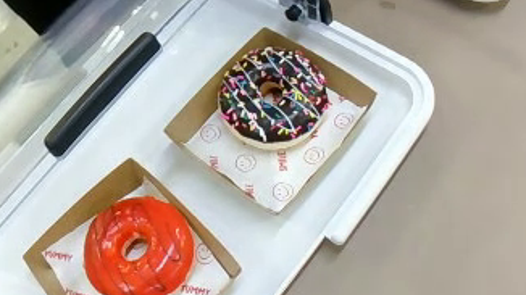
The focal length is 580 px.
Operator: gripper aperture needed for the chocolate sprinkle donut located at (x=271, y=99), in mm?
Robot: 90 millimeters
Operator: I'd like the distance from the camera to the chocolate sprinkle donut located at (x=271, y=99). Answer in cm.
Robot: 49.7 centimeters
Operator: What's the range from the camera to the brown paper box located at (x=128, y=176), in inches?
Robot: 19.7 inches
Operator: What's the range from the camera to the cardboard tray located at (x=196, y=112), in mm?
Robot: 519 millimeters
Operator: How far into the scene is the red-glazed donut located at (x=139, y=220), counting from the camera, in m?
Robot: 0.466 meters
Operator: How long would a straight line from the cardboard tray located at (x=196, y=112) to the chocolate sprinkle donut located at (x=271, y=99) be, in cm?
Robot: 7.0 centimeters
